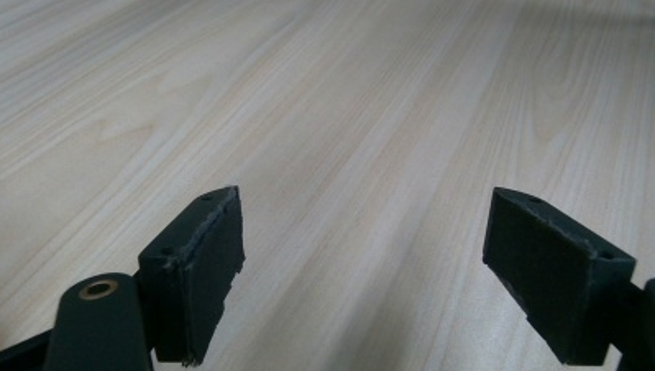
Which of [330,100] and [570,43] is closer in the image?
[330,100]

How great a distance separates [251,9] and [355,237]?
0.547 feet

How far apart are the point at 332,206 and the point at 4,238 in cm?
12.8

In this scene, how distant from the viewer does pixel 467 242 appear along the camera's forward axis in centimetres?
14.7

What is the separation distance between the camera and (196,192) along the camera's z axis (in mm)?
153

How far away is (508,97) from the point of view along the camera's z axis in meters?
0.20

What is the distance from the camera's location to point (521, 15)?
0.24 m

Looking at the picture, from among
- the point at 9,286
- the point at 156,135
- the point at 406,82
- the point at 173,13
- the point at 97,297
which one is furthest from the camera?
the point at 173,13

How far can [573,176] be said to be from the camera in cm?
16.9

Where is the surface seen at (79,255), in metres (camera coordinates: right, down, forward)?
(-0.094, 0.027, 0.136)

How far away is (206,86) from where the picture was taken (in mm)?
188

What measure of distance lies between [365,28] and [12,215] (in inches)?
7.94

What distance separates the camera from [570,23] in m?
0.24

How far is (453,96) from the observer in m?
0.19

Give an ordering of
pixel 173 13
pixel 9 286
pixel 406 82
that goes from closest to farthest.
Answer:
pixel 9 286 < pixel 406 82 < pixel 173 13

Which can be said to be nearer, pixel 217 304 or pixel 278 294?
pixel 217 304

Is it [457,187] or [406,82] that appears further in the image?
[406,82]

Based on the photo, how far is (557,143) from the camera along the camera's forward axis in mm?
180

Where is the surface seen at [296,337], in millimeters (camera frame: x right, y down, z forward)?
(-11, 53, 124)

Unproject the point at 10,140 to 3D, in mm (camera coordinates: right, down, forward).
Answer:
(-143, -20, 162)

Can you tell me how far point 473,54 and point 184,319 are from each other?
0.21 m

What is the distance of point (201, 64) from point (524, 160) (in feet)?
0.58

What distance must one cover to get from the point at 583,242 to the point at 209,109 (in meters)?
0.16
